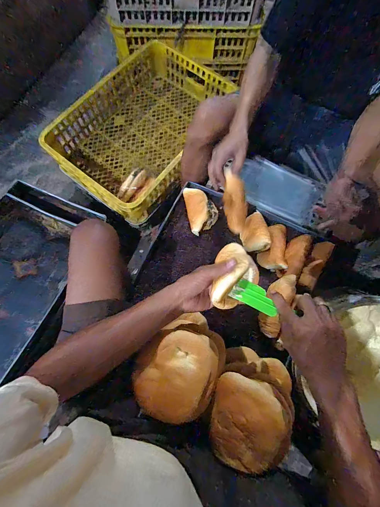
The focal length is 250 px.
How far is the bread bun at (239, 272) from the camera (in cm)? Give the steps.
Opposite edges: (233, 243), (233, 308)
Real span: about 11.8 cm
Span in pixels = 308 - 243 = 65 px
Distance = focal length * real span / span in pixels = 250 * 11.8 / 65 = 45.4 cm
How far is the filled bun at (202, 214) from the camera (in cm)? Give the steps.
Opposite edges: (186, 187), (198, 236)
Real span: about 14.8 cm
Span in pixels = sqrt((198 - 186)^2 + (236 - 187)^2) = 50 px
Distance = focal length * real span / span in pixels = 250 * 14.8 / 50 = 74.0 cm
